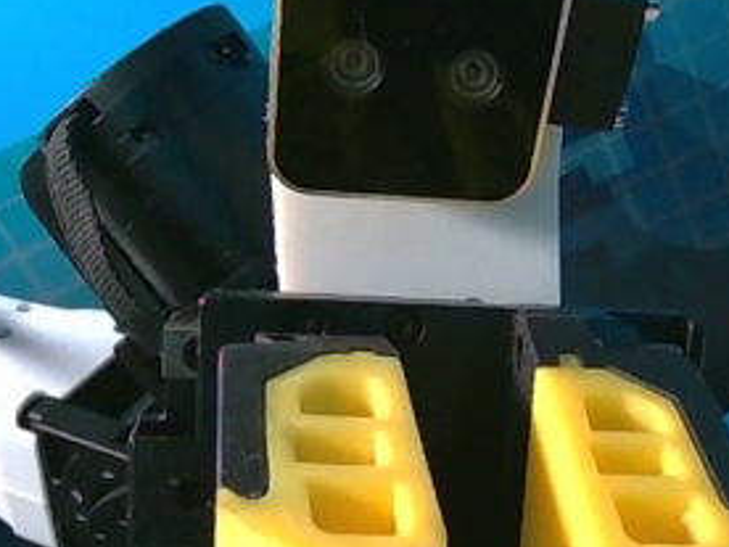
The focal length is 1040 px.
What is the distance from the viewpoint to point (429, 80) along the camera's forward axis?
0.538 ft

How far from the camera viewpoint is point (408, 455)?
0.419ft

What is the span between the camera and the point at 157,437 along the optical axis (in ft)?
0.581

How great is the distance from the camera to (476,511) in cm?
17.4

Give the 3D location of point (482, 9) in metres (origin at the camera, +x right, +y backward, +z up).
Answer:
(0.018, -0.158, 0.040)

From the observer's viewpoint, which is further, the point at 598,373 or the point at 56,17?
the point at 56,17

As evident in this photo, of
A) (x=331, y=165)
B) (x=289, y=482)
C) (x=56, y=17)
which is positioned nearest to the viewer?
(x=289, y=482)

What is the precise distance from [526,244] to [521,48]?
37mm

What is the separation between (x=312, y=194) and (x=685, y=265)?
637 mm

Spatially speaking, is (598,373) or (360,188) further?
(360,188)

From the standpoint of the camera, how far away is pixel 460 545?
6.86 inches

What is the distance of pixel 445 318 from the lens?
169 millimetres

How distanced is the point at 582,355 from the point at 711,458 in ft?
0.093

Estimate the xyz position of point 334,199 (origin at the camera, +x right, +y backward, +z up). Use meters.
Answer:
(-0.005, -0.179, 0.012)

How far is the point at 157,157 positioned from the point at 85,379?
0.346 ft

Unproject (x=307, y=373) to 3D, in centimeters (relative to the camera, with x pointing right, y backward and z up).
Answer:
(-0.8, -14.3, -1.4)

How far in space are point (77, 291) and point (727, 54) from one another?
0.487 meters

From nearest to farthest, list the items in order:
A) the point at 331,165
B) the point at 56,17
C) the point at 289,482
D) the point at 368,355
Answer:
the point at 289,482 → the point at 368,355 → the point at 331,165 → the point at 56,17

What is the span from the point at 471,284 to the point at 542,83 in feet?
0.128

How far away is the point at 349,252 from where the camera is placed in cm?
18.3

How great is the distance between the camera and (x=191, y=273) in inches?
9.53

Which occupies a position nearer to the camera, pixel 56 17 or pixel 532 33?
pixel 532 33

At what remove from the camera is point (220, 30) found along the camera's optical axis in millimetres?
247
